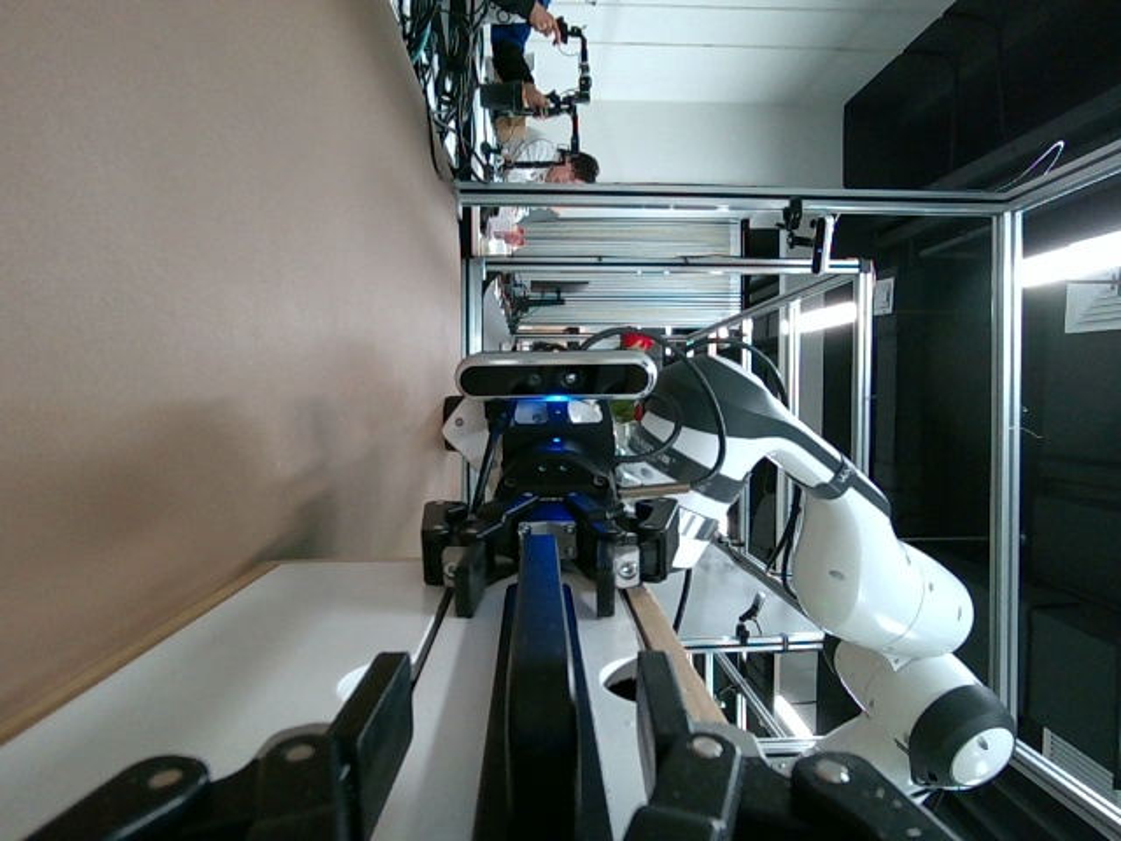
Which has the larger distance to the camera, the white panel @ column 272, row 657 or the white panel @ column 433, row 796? the white panel @ column 272, row 657
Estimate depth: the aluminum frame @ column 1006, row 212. 1400mm
